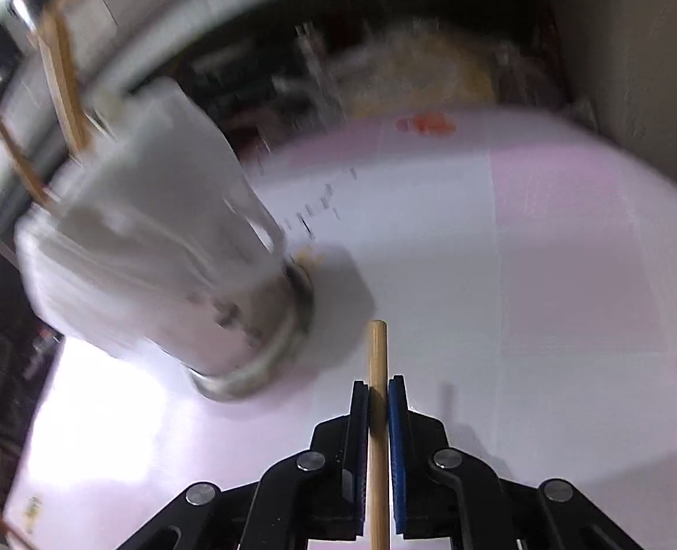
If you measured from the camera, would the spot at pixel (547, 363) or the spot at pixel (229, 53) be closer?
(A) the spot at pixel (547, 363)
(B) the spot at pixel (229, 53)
(A)
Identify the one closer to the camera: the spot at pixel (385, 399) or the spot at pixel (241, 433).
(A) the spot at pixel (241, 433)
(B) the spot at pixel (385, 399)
(B)
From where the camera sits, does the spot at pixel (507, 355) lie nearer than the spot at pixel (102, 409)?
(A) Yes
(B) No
(A)
